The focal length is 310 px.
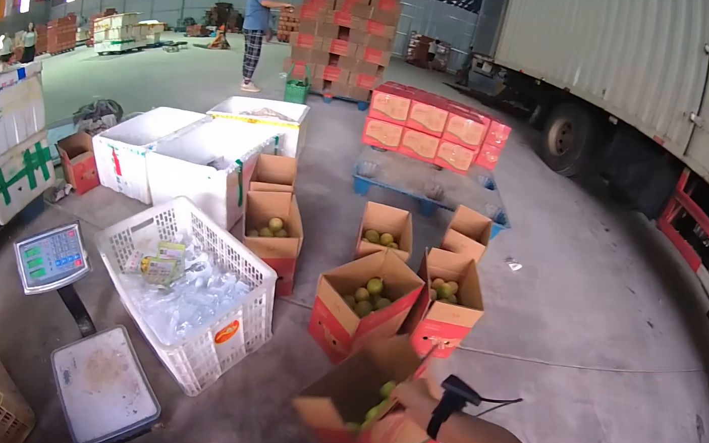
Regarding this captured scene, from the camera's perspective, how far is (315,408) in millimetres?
535

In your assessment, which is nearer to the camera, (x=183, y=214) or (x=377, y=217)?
(x=183, y=214)

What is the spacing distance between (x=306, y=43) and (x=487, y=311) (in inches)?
112.68

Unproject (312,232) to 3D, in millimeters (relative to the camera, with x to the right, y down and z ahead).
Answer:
(-194, 49, 1413)

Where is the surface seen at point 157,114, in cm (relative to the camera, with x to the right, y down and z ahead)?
(-112.0, -62.6, 144.4)

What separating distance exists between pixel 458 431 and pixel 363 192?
143.4 cm

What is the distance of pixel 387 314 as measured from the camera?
0.779 meters

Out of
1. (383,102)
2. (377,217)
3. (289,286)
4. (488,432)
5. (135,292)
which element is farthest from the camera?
(383,102)

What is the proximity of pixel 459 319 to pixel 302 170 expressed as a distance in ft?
4.513

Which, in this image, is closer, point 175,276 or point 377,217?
point 175,276

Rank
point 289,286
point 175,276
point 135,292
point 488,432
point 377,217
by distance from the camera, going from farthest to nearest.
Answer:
point 377,217 → point 289,286 → point 175,276 → point 135,292 → point 488,432

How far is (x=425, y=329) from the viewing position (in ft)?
3.011

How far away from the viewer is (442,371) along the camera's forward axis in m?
1.001

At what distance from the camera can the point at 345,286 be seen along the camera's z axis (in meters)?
0.901

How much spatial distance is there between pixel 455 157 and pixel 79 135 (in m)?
2.340

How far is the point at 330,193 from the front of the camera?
5.702ft

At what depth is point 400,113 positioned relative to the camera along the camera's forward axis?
190.7 cm

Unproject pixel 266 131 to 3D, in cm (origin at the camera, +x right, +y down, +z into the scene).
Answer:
(-47.9, -50.2, 162.0)

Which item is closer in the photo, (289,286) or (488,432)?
(488,432)

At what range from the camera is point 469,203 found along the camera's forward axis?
1743 millimetres

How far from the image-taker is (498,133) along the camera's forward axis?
2146 millimetres

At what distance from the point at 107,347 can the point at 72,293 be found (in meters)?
0.208

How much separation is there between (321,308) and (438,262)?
49.7cm
